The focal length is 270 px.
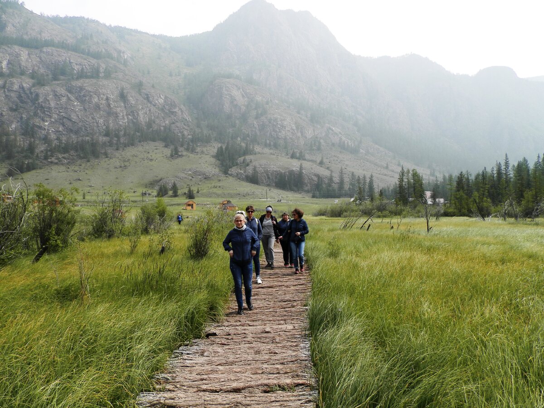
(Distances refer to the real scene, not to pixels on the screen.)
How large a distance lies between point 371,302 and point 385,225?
83.9ft

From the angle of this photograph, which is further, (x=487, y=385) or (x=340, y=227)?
(x=340, y=227)

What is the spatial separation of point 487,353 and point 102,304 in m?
5.06

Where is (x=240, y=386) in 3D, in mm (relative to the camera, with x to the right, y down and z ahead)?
(-322, 1840, 2707)

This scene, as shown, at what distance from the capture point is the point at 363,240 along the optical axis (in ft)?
47.7

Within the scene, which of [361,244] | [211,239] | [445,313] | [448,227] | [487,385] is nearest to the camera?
[487,385]

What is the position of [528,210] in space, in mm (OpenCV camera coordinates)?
(42850, 1097, 44781)

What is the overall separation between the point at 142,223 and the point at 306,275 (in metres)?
14.1

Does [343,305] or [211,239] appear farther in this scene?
[211,239]

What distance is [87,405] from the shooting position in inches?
91.4

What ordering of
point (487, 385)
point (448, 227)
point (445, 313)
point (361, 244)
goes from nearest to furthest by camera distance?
point (487, 385)
point (445, 313)
point (361, 244)
point (448, 227)

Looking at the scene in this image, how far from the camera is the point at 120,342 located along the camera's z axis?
3.27 metres

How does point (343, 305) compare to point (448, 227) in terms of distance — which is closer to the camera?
point (343, 305)

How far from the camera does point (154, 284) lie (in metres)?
5.28

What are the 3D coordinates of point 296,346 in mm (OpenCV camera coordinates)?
(326, 1877, 3545)

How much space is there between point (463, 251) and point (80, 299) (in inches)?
470

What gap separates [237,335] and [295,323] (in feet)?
3.18

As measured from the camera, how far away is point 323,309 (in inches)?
169

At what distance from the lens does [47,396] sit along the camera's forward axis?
2238 millimetres

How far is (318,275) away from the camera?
21.4 ft

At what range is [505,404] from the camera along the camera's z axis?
2.09 metres

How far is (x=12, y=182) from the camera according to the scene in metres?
6.23

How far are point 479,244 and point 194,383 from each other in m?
14.3
